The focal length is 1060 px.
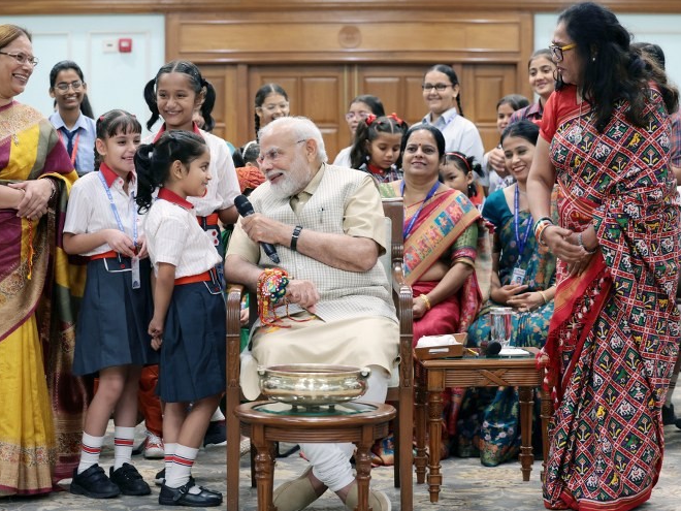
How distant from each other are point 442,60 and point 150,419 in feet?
18.7

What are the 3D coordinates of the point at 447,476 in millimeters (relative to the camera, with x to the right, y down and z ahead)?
(410, 849, 4070)

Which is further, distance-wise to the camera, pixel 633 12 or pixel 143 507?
pixel 633 12

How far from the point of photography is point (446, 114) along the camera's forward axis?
6.21m

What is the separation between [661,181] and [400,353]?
1009 mm

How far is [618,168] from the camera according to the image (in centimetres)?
340

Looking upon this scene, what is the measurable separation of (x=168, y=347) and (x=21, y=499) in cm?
77

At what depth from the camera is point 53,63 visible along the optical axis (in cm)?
930

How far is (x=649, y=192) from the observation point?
3.38 metres

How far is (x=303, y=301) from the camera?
354 centimetres

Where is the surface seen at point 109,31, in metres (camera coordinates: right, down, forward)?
(-2.04, -1.98, 9.34)

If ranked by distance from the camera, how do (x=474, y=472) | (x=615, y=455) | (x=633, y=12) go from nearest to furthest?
1. (x=615, y=455)
2. (x=474, y=472)
3. (x=633, y=12)

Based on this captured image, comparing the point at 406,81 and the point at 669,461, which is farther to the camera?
the point at 406,81

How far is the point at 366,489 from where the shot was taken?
3026 millimetres

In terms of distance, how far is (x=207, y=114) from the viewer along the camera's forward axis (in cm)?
475

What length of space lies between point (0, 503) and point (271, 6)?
21.2 feet

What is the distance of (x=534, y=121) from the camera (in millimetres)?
4983

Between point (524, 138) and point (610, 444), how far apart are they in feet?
5.29

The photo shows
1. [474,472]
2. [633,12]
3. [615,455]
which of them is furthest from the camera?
[633,12]

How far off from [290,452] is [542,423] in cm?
112

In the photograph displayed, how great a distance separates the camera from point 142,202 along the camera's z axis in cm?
370

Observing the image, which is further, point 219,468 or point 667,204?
point 219,468

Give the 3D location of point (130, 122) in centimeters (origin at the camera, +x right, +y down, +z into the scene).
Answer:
(-76, -48, 381)
